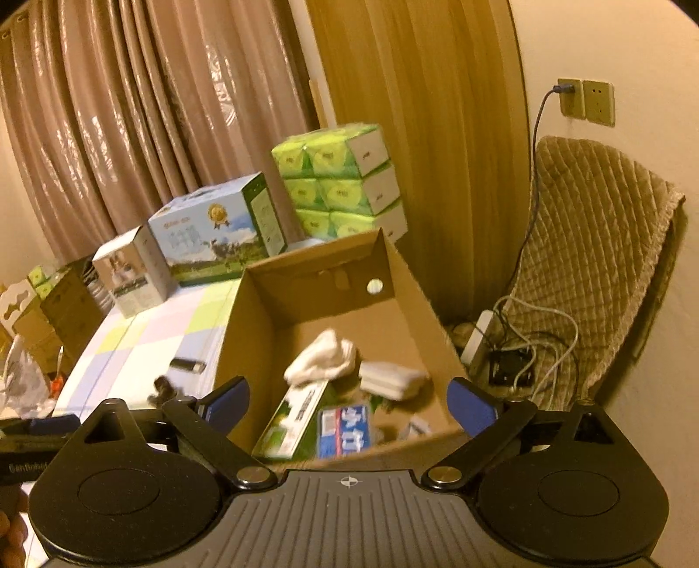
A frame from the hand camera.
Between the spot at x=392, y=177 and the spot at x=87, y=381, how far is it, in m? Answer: 0.790
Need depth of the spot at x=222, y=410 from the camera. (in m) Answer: 0.101
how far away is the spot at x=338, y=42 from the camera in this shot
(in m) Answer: 0.536
